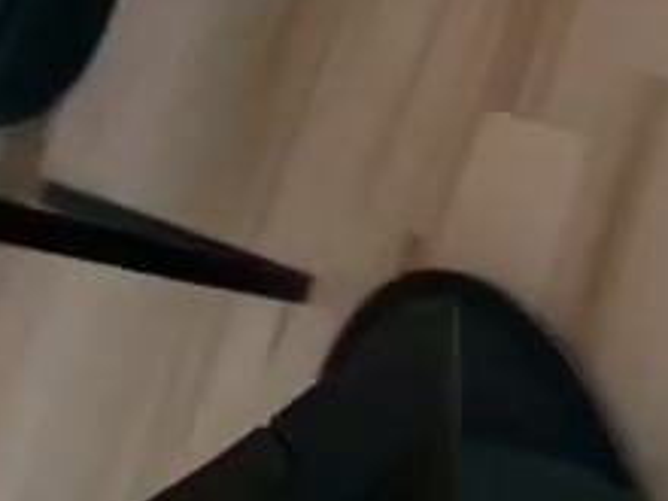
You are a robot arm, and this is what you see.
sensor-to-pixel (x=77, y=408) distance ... 41.1 cm
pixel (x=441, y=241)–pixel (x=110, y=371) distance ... 14.5 cm
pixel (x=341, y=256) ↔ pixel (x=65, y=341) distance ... 12.6 cm
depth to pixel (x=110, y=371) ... 40.6 cm
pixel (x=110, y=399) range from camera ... 40.4 cm
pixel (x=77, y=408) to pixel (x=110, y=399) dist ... 1.6 cm
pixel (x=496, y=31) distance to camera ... 34.5 cm
